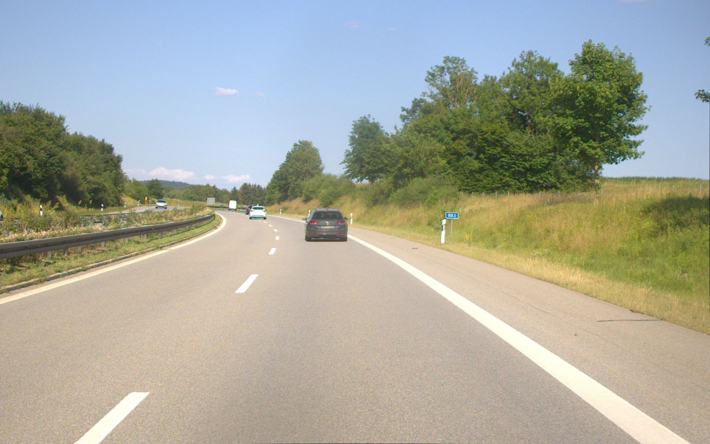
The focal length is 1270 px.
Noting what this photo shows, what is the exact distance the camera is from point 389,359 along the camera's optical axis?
12927 mm

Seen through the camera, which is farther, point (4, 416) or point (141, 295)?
point (141, 295)

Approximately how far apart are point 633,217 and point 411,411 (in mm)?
34457

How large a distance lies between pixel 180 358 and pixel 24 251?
523 inches

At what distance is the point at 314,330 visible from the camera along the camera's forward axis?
15806 millimetres

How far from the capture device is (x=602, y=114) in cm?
5844

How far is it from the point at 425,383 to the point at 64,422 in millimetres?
3379

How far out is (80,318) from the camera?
1756 centimetres

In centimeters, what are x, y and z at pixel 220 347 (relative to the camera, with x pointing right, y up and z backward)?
(-145, -142, -1391)

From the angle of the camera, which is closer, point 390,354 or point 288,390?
point 288,390

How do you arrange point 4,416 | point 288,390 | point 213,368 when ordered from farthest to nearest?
point 213,368
point 288,390
point 4,416

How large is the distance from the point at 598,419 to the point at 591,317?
8821 mm

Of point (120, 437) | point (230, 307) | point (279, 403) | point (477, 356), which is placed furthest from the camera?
point (230, 307)

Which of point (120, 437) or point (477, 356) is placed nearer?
point (120, 437)

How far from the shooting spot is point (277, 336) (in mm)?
15135

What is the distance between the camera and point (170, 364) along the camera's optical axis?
40.8 ft

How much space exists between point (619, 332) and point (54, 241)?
1559 centimetres

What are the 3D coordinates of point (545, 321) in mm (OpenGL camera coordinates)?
(2637, -1411, -17324)

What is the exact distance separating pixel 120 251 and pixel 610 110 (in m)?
28.2

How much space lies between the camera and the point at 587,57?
59611 mm

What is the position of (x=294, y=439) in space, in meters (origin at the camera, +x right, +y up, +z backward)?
(-0.38, -1.46, -8.36)

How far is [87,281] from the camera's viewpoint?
2641cm

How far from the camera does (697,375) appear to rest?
38.4ft
